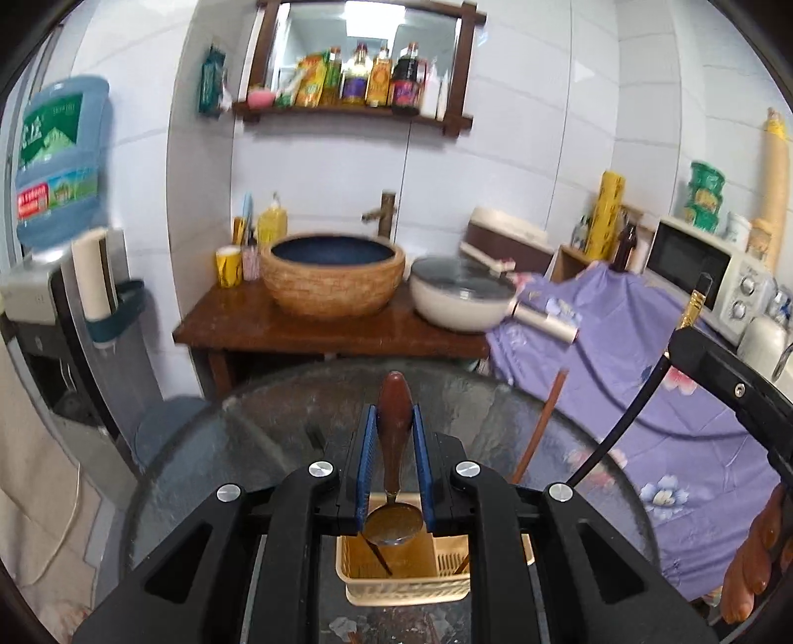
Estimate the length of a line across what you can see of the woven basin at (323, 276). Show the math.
Actual span ≈ 34.1 cm
Edge pixels: (262, 276), (402, 276)
Apparent span = 402 - 262 = 140 px
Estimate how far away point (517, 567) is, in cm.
4.3
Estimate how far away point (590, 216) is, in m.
1.034
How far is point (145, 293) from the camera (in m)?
0.595
